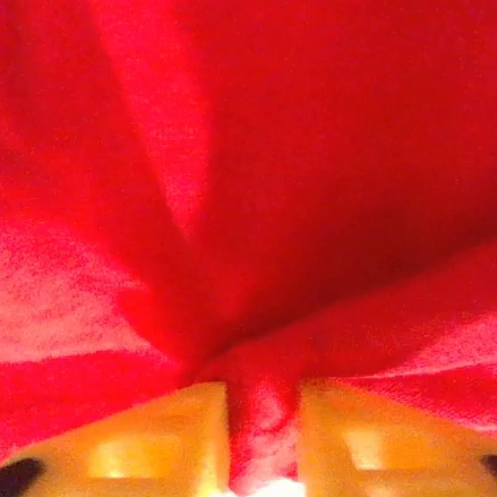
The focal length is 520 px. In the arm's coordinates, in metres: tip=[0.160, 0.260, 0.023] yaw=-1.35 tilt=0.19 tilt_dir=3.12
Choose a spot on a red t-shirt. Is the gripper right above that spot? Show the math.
Red t-shirt: at (269, 90)
Where the gripper would land: (263, 403)
Offset right in the picture ≈ 0.002 m
Offset up in the picture ≈ 0.058 m
Picture right, in the arm's axes = (cos(yaw), sin(yaw)) = (cos(-1.35), sin(-1.35)) = (0.219, -0.976)
Picture up, in the arm's axes = (-sin(yaw), cos(yaw)) = (0.976, 0.219)
Move = offset right * picture right + offset up * picture up = 0.002 * (0.219, -0.976) + 0.058 * (0.976, 0.219) = (0.057, 0.011) m
Target = tip + move = (0.160, 0.260) + (0.057, 0.011) = (0.217, 0.271) m
Distance to move = sqrt(0.057^2 + 0.011^2) = 0.058 m
Lined up (within 0.02 m)? 0.058 >= 0.02, so no
